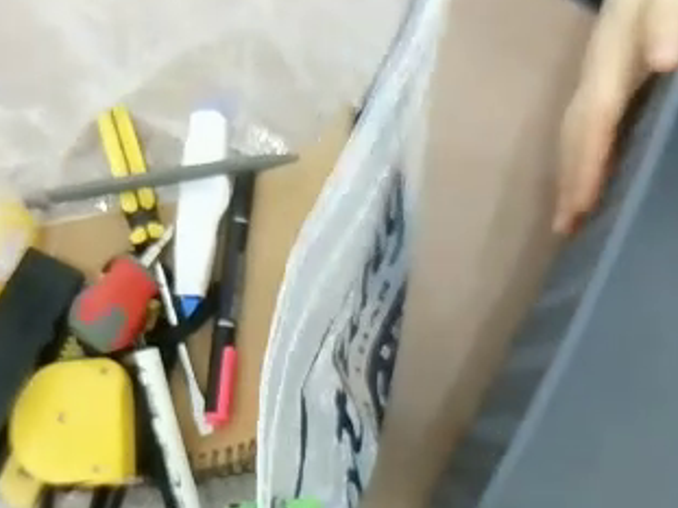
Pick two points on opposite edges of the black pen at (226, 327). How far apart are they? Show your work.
Actual span ≈ 11.6 cm
Opposite edges: (216, 426), (242, 175)
Apparent span = √((242 − 216)² + (426 − 175)²) = 252 px
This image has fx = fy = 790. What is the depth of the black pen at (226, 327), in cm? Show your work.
Distance = focal length × actual span / apparent span = 790 × 11.6 / 252 = 36.4 cm
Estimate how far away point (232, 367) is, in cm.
36.2
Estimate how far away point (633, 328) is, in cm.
40.2
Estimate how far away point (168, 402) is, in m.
0.36
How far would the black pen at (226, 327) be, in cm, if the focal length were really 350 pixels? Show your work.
Distance = focal length × actual span / apparent span = 350 × 11.6 / 252 = 16.1 cm
